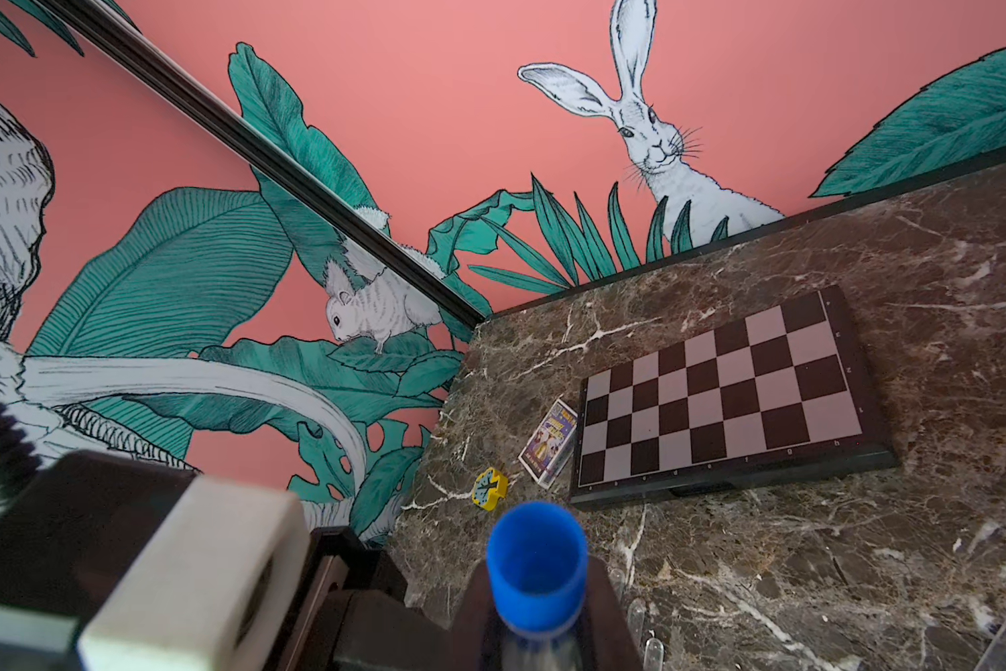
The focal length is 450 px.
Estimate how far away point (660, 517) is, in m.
0.42
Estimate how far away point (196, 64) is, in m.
0.67
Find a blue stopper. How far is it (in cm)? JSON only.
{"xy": [536, 552], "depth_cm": 7.6}
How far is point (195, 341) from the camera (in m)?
0.65
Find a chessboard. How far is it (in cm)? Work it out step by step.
Location: (750, 407)
Endpoints: (580, 422), (868, 375)
Size in pixels = √((868 - 580)² + (422 - 375)²) = 292 px
Real size ≈ 27.2 cm
Distance = focal length × real size / size in pixels = 450 × 27.2 / 292 = 41.9 cm
